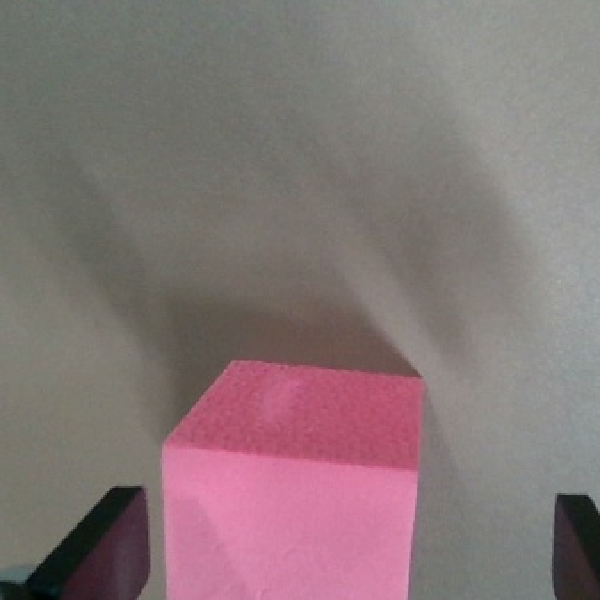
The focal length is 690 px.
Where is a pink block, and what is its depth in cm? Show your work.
Position in the image: (292, 460)
Opposite edges: (164, 509), (412, 528)
Size in pixels = sqrt((412 - 164)^2 + (528 - 509)^2) = 249 px
Real size: about 5.8 cm
Distance from the camera = focal length * real size / size in pixels = 690 * 5.8 / 249 = 16.1 cm
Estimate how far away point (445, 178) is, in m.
0.199
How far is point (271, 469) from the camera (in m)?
0.158
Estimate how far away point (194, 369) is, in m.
0.218
